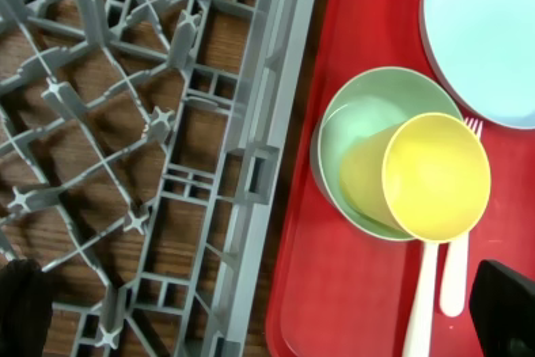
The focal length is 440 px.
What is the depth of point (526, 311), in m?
0.076
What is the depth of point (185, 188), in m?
0.300
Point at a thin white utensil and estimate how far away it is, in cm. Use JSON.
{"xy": [452, 293], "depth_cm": 34.5}
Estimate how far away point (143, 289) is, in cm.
28.1
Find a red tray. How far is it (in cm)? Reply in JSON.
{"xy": [346, 273], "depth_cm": 33.2}
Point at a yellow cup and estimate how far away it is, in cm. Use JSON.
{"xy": [416, 168], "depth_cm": 32.0}
